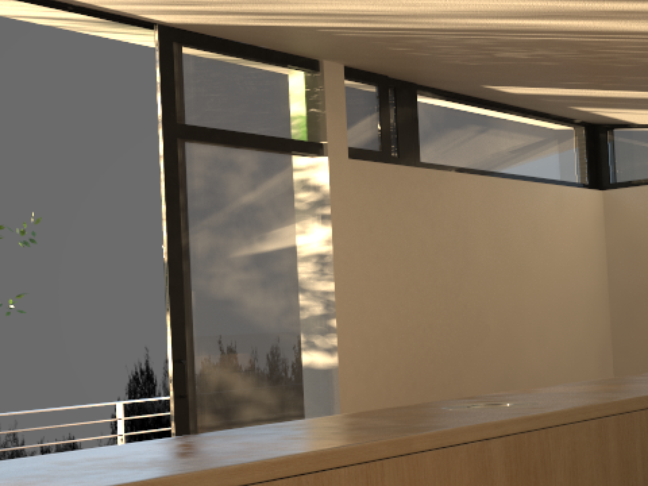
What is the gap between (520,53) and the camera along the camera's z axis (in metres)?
5.33

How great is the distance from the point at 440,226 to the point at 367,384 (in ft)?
3.69

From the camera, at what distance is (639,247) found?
815 cm

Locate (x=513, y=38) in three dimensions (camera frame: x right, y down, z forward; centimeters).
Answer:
(79, -84, 492)

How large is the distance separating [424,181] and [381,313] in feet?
2.84

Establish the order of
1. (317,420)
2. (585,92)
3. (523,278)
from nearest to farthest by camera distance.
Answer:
(317,420) → (585,92) → (523,278)

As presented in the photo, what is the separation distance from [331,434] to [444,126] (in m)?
5.80

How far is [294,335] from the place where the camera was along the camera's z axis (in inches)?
229

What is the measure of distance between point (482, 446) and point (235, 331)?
4137mm

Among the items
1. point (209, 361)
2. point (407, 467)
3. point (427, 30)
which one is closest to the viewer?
point (407, 467)

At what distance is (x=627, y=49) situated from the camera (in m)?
4.96

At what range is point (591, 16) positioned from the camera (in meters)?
4.29

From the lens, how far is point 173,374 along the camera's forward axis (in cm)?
520

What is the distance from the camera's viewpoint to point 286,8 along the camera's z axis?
4.64m

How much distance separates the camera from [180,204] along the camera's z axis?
17.5 ft

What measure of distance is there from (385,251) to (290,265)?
0.73 m

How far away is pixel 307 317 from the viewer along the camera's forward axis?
5906 mm

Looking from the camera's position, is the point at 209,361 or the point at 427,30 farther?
the point at 209,361

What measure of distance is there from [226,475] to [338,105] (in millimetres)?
5164

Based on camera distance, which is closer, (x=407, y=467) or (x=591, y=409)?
(x=407, y=467)

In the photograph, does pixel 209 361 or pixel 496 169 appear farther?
pixel 496 169

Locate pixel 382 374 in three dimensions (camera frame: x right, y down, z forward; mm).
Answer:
(310, 695, 6274)

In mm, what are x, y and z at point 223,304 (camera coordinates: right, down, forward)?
(-459, 282, 5478)
